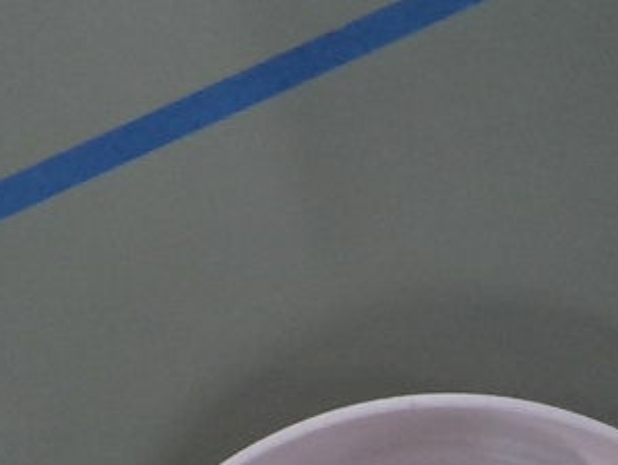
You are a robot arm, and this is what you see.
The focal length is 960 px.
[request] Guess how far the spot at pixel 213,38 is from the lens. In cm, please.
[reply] 25.9 cm
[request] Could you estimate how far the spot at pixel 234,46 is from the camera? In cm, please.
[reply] 25.9 cm
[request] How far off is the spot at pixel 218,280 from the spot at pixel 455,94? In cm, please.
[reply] 8.2 cm
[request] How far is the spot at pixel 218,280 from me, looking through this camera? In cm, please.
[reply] 25.5 cm
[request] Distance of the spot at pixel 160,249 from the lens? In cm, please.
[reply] 25.4 cm
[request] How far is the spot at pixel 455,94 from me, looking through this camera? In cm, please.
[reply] 26.3 cm
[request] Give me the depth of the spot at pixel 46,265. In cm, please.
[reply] 25.1 cm
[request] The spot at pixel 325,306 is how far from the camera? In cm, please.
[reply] 25.6 cm
